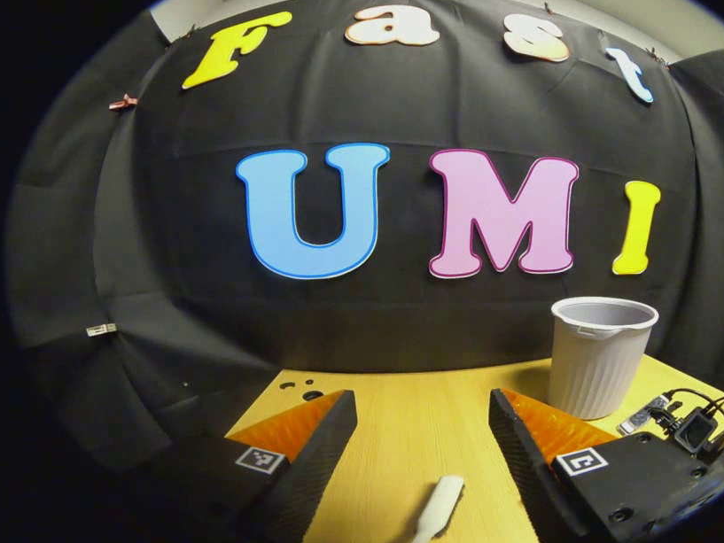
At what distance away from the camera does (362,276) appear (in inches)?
22.00

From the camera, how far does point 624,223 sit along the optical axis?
1.469 feet

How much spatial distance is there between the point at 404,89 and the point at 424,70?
0.073 meters

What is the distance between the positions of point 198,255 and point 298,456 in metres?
0.613

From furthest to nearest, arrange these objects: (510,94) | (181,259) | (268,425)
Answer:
(181,259) > (510,94) > (268,425)

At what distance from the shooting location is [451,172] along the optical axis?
483 millimetres

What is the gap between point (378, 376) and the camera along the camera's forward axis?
0.659 m

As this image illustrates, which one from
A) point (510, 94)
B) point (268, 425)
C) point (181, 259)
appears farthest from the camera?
point (181, 259)

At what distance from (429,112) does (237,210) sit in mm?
443

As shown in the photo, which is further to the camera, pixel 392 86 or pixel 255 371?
pixel 255 371

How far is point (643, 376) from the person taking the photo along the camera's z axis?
0.384 metres

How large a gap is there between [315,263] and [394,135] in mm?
316

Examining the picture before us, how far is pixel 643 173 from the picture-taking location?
39.8 centimetres

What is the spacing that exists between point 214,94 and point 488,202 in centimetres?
70.8

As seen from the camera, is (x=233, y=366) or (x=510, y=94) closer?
(x=510, y=94)

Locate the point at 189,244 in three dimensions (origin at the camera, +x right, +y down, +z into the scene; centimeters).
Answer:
(-41.1, -6.5, 57.4)

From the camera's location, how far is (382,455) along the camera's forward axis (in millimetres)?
405

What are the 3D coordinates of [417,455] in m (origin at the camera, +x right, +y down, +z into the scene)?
(0.077, 0.370, 0.394)

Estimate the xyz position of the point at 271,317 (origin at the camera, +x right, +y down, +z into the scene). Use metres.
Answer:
(-0.204, 0.115, 0.603)

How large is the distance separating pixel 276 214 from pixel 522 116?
1.805 ft

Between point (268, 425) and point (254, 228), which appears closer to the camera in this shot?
point (268, 425)

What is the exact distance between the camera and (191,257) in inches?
22.84

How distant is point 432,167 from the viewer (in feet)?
1.590
